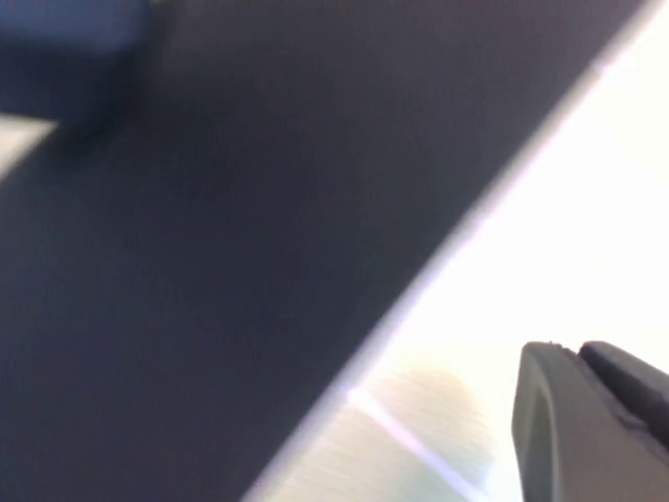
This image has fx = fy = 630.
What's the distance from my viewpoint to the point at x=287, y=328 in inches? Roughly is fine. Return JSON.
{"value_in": 6}

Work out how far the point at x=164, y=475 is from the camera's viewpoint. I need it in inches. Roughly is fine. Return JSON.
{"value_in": 5}

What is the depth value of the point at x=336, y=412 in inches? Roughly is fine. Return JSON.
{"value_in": 6}

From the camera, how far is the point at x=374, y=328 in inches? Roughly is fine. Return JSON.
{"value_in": 6}

